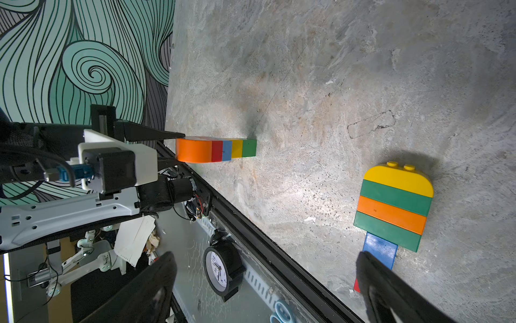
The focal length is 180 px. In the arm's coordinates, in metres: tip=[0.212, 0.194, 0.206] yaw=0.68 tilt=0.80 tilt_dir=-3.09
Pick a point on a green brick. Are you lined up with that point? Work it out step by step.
Green brick: pixel (407, 239)
Spot straight below the gripper: (359, 196)
Error right in the image ≈ 0.053 m
Error up in the image ≈ -0.031 m
Image right, in the arm's axes = (cos(yaw), sin(yaw)) = (cos(0.68), sin(0.68)) = (0.778, 0.629)
Image up, in the arm's axes = (-sin(yaw), cos(yaw)) = (-0.629, 0.778)
Move = error right * image right + error up * image up = 0.053 * (0.778, 0.629) + (-0.031) * (-0.629, 0.778) = (0.061, 0.009) m
Target = tip + move = (0.212, 0.194) + (0.061, 0.009) = (0.273, 0.203) m
Length of the move = sqrt(0.061^2 + 0.009^2) = 0.062 m
Lined up (within 0.02 m)? 0.062 >= 0.02, so no
